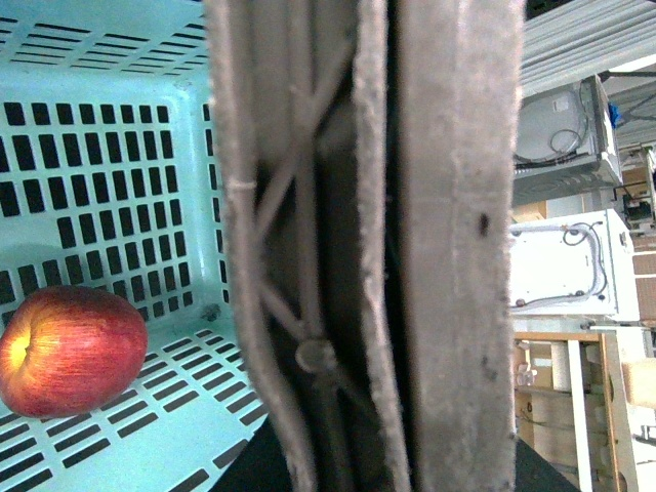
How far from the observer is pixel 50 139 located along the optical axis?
9.90 inches

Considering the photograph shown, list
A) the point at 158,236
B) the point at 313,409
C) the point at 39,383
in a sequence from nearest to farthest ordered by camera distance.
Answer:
the point at 313,409 < the point at 39,383 < the point at 158,236

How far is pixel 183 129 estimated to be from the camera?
31.1 centimetres

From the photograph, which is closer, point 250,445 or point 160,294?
point 250,445

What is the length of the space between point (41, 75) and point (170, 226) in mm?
125

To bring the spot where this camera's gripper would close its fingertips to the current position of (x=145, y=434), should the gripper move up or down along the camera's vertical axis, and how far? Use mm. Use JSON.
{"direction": "down", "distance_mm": 83}

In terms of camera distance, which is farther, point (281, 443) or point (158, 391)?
point (158, 391)

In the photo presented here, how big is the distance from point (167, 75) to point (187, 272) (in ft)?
0.50

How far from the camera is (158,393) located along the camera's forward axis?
0.876 ft

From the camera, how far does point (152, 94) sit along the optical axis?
0.29 m

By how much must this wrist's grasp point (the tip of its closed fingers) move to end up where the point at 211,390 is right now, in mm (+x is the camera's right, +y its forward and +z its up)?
(-87, 172, -72)

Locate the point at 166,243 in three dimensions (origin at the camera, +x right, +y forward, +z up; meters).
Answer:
(-0.127, 0.321, 0.006)

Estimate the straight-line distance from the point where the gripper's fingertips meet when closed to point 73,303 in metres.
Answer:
0.19

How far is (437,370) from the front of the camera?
4.9 cm

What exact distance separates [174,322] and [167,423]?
10.8 centimetres

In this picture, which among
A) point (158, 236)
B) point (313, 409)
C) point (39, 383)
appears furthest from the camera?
point (158, 236)

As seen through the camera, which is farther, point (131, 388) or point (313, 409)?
point (131, 388)

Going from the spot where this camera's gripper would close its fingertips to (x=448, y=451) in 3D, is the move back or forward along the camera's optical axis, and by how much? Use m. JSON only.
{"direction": "back", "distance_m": 0.049}

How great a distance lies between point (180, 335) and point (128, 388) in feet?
0.20

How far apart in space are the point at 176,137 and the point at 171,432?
0.20 m

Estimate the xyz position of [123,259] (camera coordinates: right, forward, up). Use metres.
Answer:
(-0.149, 0.297, -0.006)

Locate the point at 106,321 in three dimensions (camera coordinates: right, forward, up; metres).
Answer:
(-0.124, 0.228, -0.039)

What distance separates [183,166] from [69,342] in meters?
0.16

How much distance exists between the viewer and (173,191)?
1.036ft

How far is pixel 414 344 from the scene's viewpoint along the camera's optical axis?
4.8 centimetres

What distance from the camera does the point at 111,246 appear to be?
0.946 feet

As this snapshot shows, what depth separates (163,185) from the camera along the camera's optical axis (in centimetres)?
30.8
